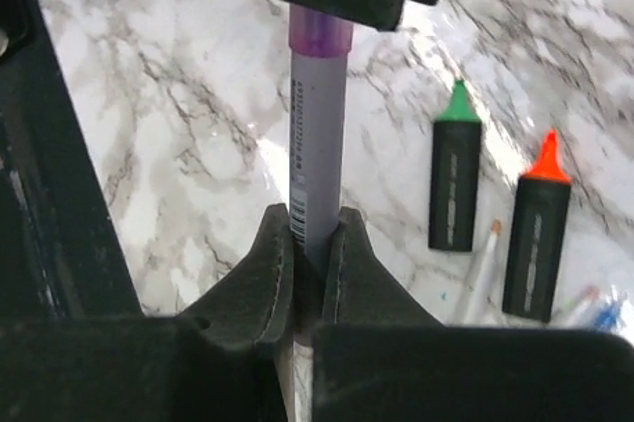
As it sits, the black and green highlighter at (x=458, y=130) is 1.7 cm tall.
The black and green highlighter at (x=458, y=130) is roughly 2.5 cm across.
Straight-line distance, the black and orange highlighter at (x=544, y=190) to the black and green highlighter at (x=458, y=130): 5.5 cm.
